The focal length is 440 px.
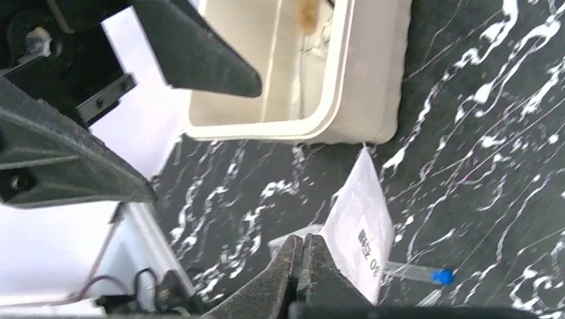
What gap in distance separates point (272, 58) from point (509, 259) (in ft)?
1.21

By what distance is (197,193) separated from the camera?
2.309 ft

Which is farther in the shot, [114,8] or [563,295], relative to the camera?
[563,295]

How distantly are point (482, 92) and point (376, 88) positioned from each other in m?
0.10

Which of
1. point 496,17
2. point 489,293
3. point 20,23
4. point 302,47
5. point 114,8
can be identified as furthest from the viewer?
point 302,47

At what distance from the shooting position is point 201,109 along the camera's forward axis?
49.6 centimetres

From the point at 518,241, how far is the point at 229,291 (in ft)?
1.29

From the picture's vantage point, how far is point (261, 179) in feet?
1.98

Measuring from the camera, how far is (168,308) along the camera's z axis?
0.68 meters

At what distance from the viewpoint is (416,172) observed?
43.9 centimetres

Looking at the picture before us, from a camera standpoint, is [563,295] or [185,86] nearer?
[185,86]

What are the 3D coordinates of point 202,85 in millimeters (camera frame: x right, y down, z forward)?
(-48, -45, 275)

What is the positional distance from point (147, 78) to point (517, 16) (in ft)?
1.85

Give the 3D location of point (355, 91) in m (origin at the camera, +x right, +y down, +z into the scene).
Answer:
(0.064, -0.059, 0.378)

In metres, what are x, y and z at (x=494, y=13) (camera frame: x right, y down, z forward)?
(0.206, -0.142, 0.413)

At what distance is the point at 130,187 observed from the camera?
193 millimetres

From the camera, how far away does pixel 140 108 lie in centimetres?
77.5

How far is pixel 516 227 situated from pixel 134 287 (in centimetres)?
62.8

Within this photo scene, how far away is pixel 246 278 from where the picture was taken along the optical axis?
58.9 cm

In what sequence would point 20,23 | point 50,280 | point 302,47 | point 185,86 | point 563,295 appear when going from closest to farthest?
point 20,23
point 185,86
point 563,295
point 302,47
point 50,280

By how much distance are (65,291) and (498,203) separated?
0.85 metres

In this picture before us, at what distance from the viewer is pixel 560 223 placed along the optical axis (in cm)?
33.5

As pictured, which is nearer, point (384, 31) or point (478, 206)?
point (478, 206)
